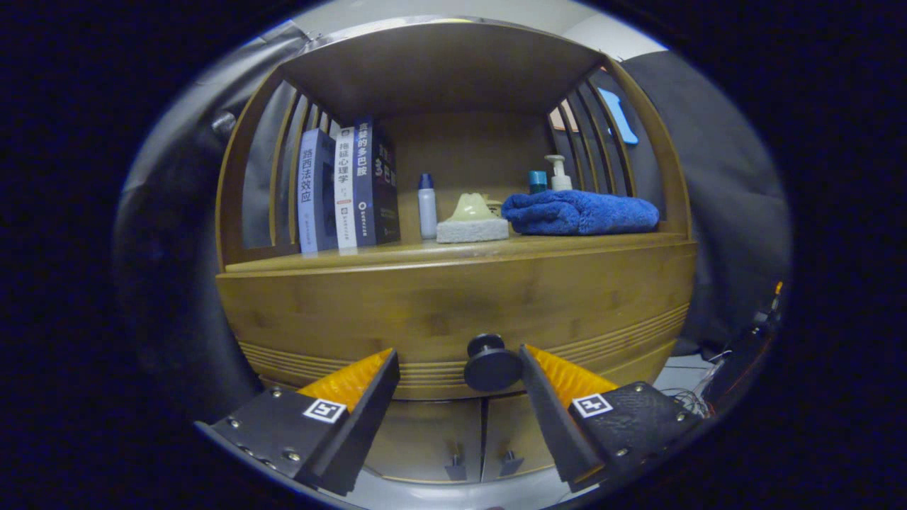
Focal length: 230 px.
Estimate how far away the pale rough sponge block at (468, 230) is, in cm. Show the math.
True span: about 7.0 cm
Opposite edges: (437, 232), (508, 229)
Span in the image = sqrt((508 - 437)^2 + (232 - 229)^2) = 71 px
Depth = focal length * true span / span in the image = 230 * 7.0 / 71 = 22.7 cm
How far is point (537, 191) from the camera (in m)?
0.43
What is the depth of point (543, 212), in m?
0.24
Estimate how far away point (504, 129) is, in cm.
48.7
